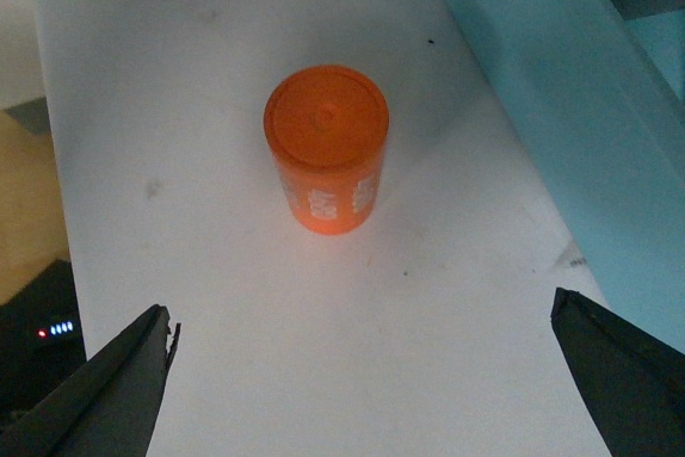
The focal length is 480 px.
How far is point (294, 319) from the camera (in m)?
0.233
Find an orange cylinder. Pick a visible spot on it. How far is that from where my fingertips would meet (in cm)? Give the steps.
Where the fingertips would meet: pixel (340, 309), depth: about 10.0 cm
Orange cylinder: pixel (325, 116), depth: about 17.4 cm
Forward = object depth - fingertip depth = 17.4 - 10.0 = 7.4 cm
Right of the fingertips: about 0.0 cm
Down from the fingertips: about -5.4 cm
Total distance = sqrt(forward^2 + right^2 + down^2) = sqrt(7.4^2 + 0.0^2 + (-5.4)^2) = 9.2 cm
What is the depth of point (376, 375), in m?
0.220
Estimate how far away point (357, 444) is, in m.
0.211
